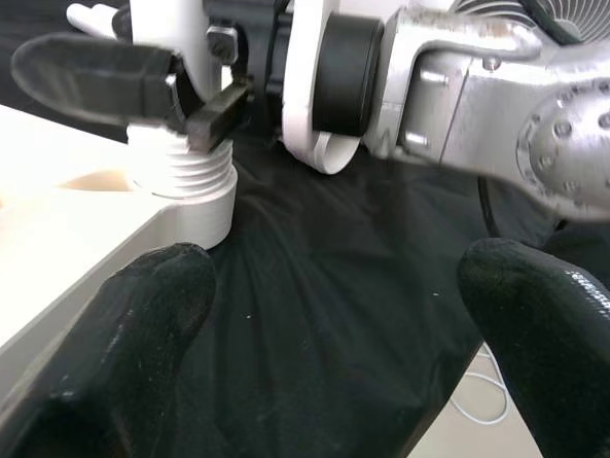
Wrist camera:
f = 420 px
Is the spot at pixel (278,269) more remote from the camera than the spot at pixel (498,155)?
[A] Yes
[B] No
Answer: [A] Yes
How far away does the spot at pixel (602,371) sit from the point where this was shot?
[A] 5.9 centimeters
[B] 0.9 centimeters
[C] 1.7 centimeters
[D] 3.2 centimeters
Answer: [A] 5.9 centimeters
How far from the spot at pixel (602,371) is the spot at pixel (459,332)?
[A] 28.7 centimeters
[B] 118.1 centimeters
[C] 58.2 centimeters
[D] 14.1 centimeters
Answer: [D] 14.1 centimeters
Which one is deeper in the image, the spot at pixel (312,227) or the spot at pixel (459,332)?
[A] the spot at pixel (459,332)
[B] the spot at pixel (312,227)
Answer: [B] the spot at pixel (312,227)
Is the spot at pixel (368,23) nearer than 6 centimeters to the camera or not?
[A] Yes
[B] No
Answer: [B] No
